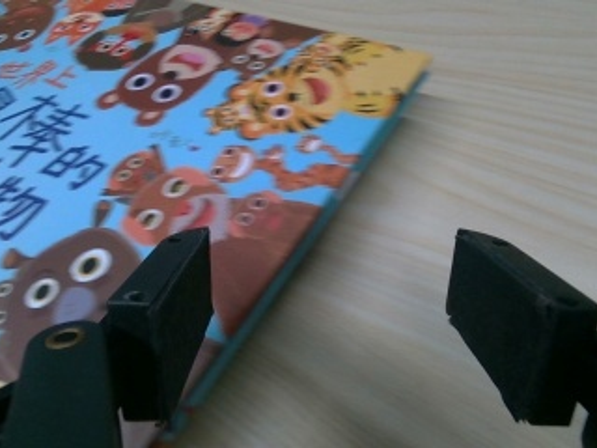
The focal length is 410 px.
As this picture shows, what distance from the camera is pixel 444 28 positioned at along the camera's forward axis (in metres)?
0.22

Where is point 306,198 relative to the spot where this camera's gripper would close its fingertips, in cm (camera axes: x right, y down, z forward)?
(-0.4, -1.5, 1.8)

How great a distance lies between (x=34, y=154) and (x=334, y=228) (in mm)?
124

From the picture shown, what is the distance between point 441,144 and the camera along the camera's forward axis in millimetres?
173

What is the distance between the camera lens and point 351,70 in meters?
0.16

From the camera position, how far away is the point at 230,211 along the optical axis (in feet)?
0.43

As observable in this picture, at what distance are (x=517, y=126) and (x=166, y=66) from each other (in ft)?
0.51

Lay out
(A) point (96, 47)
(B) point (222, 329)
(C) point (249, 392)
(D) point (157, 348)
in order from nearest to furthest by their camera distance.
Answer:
(D) point (157, 348) < (B) point (222, 329) < (C) point (249, 392) < (A) point (96, 47)

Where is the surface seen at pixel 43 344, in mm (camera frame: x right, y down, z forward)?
(-39, 18, 61)

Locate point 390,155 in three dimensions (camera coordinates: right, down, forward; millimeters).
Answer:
(39, -29, 174)

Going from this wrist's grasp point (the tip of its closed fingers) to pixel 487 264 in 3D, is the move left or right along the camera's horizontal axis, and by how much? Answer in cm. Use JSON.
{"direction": "right", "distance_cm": 3.2}

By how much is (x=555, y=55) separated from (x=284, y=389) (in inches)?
7.59

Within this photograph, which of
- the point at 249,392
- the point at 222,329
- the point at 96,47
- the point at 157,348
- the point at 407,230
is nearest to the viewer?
the point at 157,348

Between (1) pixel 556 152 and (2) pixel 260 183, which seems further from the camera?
(1) pixel 556 152

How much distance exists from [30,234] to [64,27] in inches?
5.54

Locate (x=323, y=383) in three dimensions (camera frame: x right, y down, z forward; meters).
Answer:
(0.008, 0.050, 0.127)

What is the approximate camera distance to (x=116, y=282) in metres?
0.12

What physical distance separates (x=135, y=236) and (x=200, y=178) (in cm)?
2.9

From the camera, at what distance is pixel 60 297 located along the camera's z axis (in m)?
0.12

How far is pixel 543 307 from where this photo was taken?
0.218 ft

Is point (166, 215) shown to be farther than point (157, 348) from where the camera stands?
Yes

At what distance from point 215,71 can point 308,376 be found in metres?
0.13

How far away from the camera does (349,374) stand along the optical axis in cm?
12.7

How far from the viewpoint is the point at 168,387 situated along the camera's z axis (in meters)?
0.07

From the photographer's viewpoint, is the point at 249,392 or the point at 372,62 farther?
the point at 372,62

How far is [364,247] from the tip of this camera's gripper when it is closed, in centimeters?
4.3

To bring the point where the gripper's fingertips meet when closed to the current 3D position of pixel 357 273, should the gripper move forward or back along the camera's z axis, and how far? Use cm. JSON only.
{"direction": "forward", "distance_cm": 3.4}
